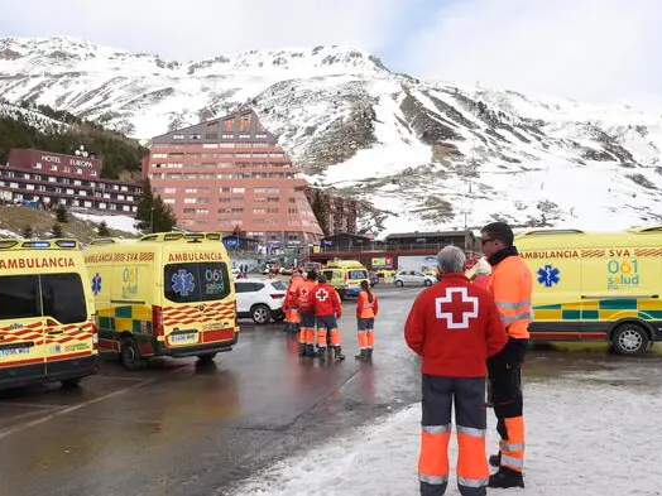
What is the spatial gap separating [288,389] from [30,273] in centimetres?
440

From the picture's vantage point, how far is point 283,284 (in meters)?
23.4

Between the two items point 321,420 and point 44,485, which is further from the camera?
point 321,420

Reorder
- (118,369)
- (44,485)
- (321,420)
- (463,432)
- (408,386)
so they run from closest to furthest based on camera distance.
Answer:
(463,432)
(44,485)
(321,420)
(408,386)
(118,369)

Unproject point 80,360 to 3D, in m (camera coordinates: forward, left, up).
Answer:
(10.07, 3.97, -1.78)

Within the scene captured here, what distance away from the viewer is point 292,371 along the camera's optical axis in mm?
12103

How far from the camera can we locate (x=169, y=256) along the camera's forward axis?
12115 mm

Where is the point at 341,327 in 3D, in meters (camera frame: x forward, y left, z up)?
(20.73, -0.33, -2.53)

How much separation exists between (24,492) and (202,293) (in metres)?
6.92

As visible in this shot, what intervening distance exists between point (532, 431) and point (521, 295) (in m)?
2.42

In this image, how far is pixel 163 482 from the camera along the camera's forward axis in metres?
5.88

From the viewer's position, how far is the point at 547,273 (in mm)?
14246

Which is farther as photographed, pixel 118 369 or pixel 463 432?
pixel 118 369

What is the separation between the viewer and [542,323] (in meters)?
14.2

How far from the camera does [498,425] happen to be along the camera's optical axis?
5595mm

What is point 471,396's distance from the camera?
485cm

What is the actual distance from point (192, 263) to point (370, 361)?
162 inches

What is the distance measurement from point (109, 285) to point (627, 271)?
1063cm

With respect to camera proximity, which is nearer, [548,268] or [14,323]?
[14,323]

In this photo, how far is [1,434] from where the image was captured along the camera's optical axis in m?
7.65

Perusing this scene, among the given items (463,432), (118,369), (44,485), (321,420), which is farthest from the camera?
(118,369)

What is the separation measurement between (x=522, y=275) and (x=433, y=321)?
1.10m

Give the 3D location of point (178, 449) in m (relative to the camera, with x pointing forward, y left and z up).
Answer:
(6.95, 1.65, -2.19)
